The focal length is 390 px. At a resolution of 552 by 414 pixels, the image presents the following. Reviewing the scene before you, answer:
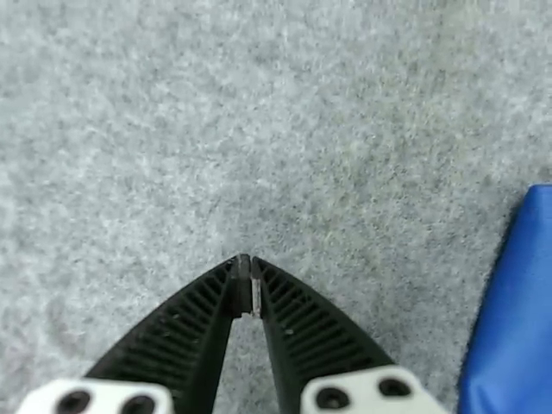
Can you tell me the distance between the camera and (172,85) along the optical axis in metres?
0.118

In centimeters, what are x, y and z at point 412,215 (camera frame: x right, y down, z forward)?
(5.0, 0.4, 13.3)

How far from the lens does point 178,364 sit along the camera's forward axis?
0.083m

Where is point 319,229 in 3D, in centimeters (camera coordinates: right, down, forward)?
(1.8, 0.9, 12.9)

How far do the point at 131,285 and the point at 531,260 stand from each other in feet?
0.436

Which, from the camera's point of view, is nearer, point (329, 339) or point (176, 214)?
point (329, 339)

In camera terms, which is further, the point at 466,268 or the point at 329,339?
the point at 466,268

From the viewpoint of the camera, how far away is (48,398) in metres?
0.071

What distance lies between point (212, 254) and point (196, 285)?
0.018 m

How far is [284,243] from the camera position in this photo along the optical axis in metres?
0.128

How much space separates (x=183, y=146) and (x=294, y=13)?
0.053 m

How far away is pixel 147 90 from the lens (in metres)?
0.117

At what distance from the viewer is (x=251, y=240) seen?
127mm

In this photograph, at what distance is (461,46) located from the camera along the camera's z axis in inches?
5.10

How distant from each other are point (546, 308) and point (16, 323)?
0.173 metres

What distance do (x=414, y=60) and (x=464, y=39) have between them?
19 mm

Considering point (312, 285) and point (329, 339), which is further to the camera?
point (312, 285)

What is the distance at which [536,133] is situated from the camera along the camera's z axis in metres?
0.137

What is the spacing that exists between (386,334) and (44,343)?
0.111 m

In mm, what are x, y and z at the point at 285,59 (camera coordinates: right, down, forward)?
(6, -44, 121)

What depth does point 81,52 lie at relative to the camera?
0.114 m
